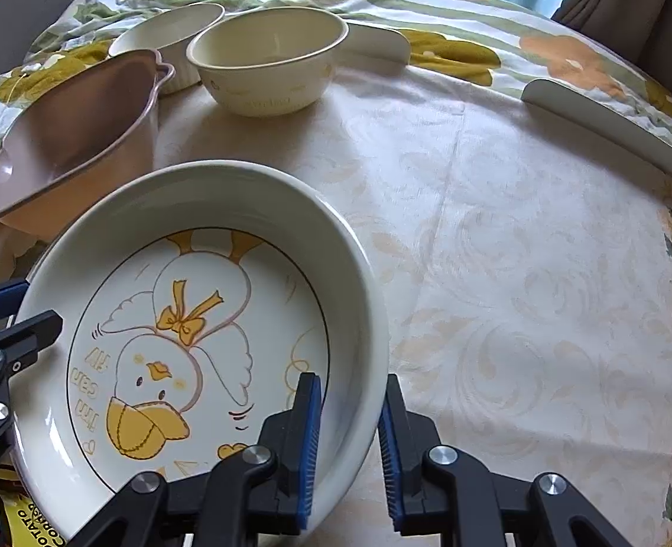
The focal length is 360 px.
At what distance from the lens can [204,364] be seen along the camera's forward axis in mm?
145

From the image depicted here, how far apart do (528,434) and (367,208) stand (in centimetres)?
14.8

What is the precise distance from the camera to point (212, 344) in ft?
0.49

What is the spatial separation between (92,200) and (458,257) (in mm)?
210

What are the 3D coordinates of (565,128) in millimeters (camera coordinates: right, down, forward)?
(194, -127, 246)

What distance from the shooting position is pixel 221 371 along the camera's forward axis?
0.472ft

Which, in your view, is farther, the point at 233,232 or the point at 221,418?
the point at 233,232

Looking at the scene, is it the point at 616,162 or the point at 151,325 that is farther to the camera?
the point at 616,162

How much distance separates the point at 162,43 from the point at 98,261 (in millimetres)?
269

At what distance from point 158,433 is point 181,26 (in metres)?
0.36

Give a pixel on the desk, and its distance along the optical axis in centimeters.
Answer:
[522, 275], 18.4 centimeters

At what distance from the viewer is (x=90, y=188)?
16.0 cm

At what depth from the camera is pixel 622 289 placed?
180 mm

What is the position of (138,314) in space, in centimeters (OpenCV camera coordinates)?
(-9.5, 1.8, 15.5)

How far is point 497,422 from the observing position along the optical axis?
0.480ft

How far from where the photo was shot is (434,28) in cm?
68.1

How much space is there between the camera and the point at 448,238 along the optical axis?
0.639 feet

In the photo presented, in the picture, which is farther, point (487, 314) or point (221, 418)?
point (487, 314)
